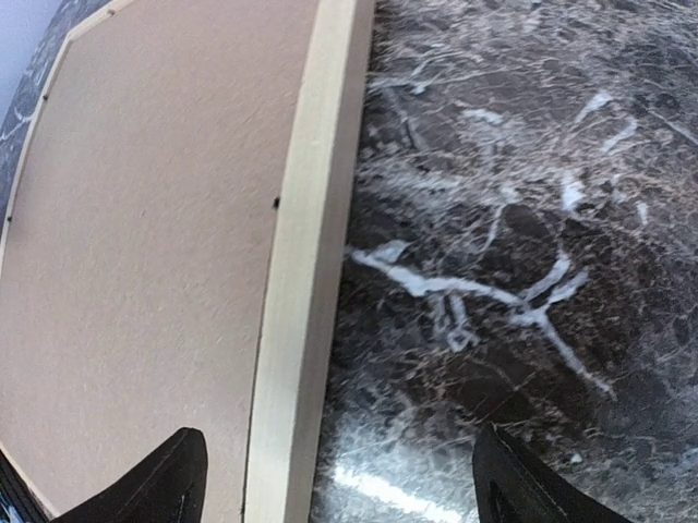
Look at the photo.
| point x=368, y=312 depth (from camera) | 14 cm. |
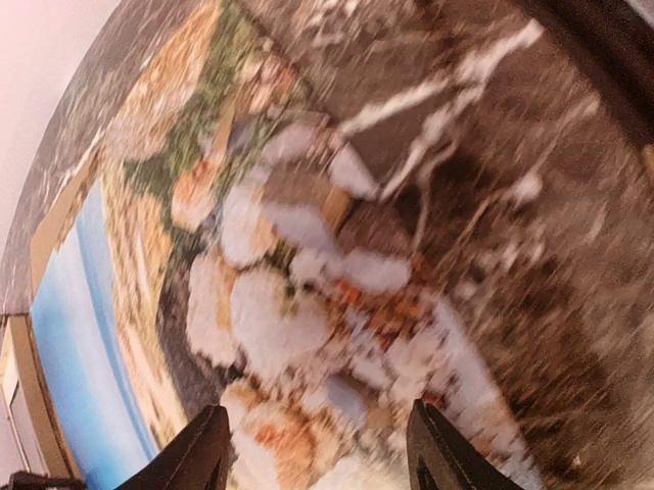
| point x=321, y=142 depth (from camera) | 12 cm. |
